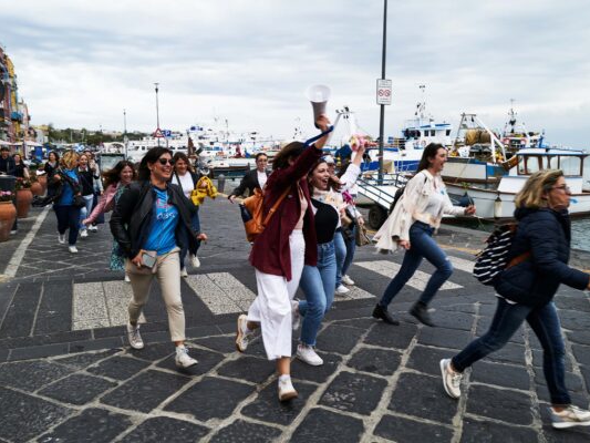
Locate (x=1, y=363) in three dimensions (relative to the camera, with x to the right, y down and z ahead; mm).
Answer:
(-2214, 1074, 3687)

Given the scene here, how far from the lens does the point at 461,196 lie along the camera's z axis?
19023 mm

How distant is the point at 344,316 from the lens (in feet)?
16.2

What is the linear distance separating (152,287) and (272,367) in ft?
8.83

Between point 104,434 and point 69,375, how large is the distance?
92 cm

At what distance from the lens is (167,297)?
143 inches

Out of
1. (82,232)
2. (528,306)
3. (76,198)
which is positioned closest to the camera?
(528,306)

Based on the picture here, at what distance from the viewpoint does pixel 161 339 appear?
4237mm

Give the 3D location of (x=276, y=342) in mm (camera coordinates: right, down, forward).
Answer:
(-121, 782, 3152)

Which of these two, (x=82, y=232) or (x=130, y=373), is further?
(x=82, y=232)

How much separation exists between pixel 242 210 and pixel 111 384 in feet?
4.95

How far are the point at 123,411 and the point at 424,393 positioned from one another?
1.96m

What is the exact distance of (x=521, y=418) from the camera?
303cm

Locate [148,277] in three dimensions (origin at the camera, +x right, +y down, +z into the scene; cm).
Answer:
(-113, 43, 379)

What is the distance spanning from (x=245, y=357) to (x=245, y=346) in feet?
0.55

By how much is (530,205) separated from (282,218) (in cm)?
150

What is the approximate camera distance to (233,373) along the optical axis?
3580 millimetres

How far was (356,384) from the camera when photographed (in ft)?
11.2

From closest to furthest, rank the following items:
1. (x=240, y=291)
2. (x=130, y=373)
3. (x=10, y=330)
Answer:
(x=130, y=373) → (x=10, y=330) → (x=240, y=291)

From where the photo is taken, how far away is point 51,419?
294cm

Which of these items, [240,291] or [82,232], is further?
[82,232]

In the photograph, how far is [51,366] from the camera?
367cm

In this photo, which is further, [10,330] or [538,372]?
[10,330]
